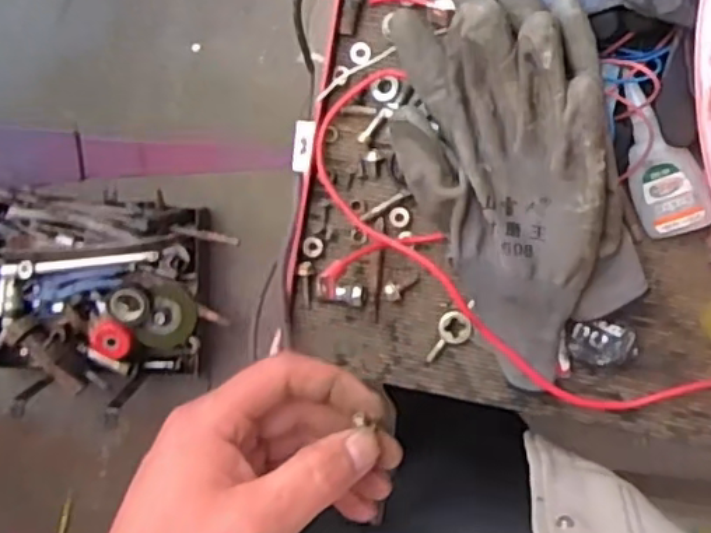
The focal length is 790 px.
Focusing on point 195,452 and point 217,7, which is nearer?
point 195,452

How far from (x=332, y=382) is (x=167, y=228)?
2.989ft

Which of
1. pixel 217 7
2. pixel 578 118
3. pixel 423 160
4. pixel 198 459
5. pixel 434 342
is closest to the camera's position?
pixel 198 459

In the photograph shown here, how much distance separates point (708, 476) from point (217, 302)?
739 millimetres

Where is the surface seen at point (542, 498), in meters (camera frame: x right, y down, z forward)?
(0.109, 0.133, 0.461)

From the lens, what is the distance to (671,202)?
0.439 meters

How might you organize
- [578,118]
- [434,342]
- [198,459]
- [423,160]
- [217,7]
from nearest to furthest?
1. [198,459]
2. [578,118]
3. [423,160]
4. [434,342]
5. [217,7]

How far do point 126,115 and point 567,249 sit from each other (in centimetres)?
99.2

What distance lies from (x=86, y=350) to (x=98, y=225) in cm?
19.4

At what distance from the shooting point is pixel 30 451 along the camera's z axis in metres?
1.266

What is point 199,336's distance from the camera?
48.74 inches

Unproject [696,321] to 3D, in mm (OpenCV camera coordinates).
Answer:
(202, 32, 456)

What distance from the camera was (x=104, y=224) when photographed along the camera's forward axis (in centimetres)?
122.7

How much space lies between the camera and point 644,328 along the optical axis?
46.6 centimetres

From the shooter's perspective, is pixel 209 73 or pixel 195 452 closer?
pixel 195 452

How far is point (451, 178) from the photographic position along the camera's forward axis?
1.396 feet

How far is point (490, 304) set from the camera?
0.446m

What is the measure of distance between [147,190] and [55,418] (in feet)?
1.220

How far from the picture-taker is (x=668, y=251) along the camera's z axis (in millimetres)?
462

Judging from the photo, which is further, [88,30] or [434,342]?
[88,30]

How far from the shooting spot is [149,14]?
1.270 m

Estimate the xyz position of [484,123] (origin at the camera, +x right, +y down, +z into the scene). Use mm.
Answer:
(69, -76, 410)

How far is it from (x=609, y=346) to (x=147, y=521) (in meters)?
0.269
